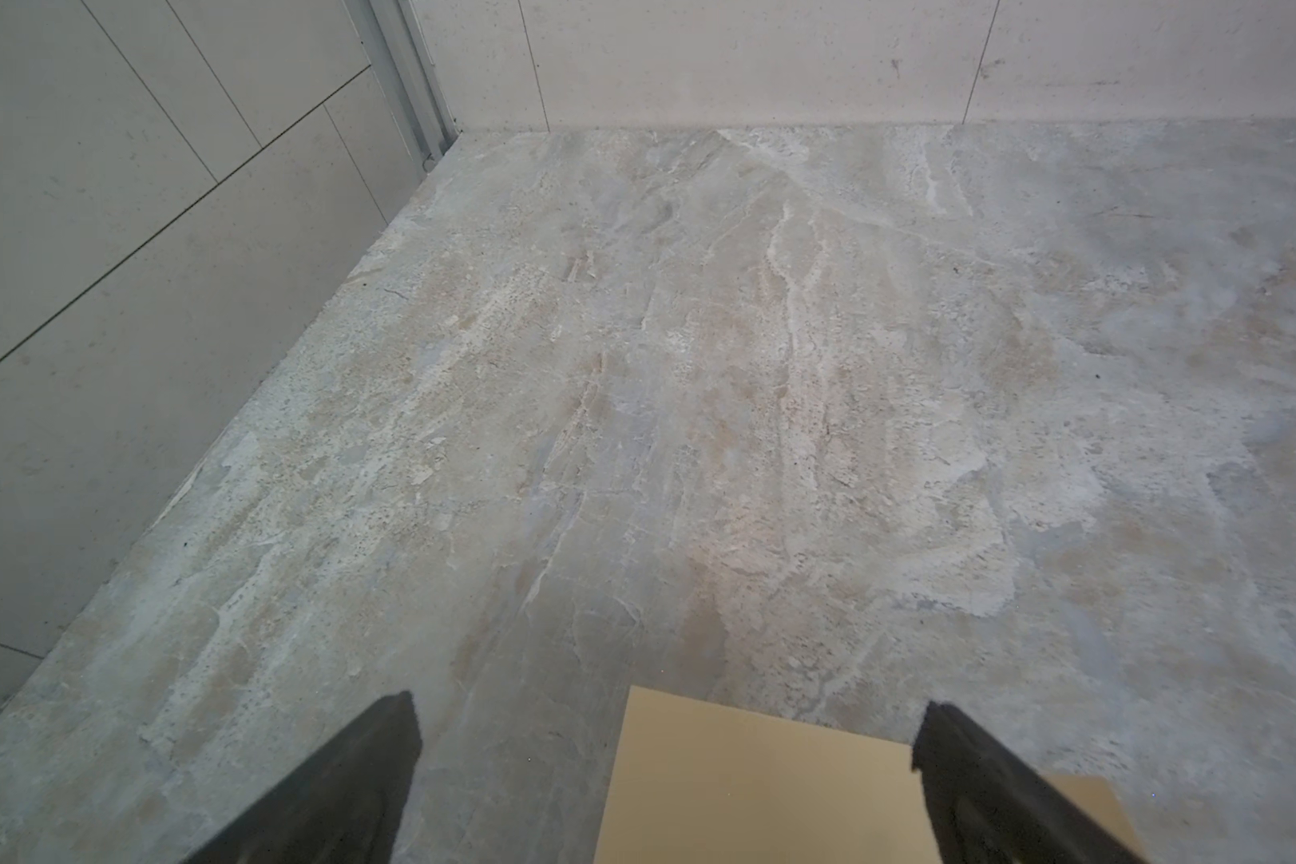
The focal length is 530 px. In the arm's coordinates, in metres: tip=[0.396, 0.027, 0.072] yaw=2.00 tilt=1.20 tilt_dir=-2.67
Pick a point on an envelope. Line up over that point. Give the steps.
Envelope: at (747, 785)
Spot straight below the gripper: (686, 795)
Offset right in the image ~ 0.016 m
Offset up in the image ~ 0.001 m
Image right, in the arm's axes = (cos(yaw), sin(yaw)) = (cos(2.00), sin(2.00)) = (-0.416, 0.909)
Image up, in the arm's axes = (-sin(yaw), cos(yaw)) = (-0.909, -0.416)
Move = offset right * image right + offset up * image up = 0.016 * (-0.416, 0.909) + 0.001 * (-0.909, -0.416) = (-0.008, 0.014) m
Goal = tip + move = (0.396, 0.027) + (-0.008, 0.014) = (0.388, 0.041) m
Length of the move = sqrt((-0.008)**2 + 0.014**2) = 0.016 m
Lined up to begin with (within 0.02 m)? 0.016 < 0.02, so yes
